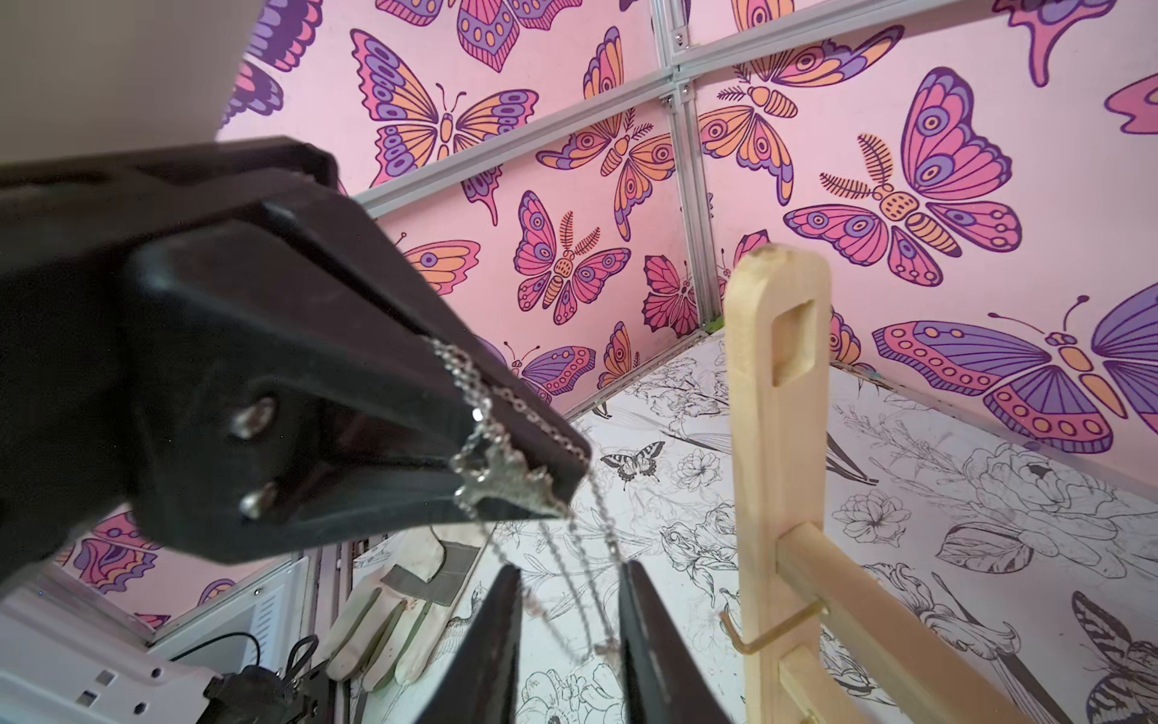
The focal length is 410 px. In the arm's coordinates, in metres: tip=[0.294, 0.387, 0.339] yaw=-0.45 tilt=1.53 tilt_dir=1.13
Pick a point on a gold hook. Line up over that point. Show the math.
Gold hook: pixel (814, 609)
Spot straight below the gripper: (571, 586)
Error right in the image ≈ 0.065 m
Error up in the image ≈ 0.024 m, ignoring height (the point only appears below the landing spot because of the viewpoint)
Image right, in the arm's axes = (cos(yaw), sin(yaw)) = (cos(-0.45), sin(-0.45)) = (0.900, -0.435)
Image up, in the arm's axes = (-sin(yaw), cos(yaw)) = (0.435, 0.900)
Move = error right * image right + error up * image up = 0.065 * (0.900, -0.435) + 0.024 * (0.435, 0.900) = (0.069, -0.007) m
New position = tip + move = (0.294, 0.387) + (0.069, -0.007) = (0.363, 0.380) m
Length of the move = sqrt(0.069^2 + (-0.007)^2) = 0.069 m
Lined up before the move (within 0.02 m)? 0.069 >= 0.02, so no
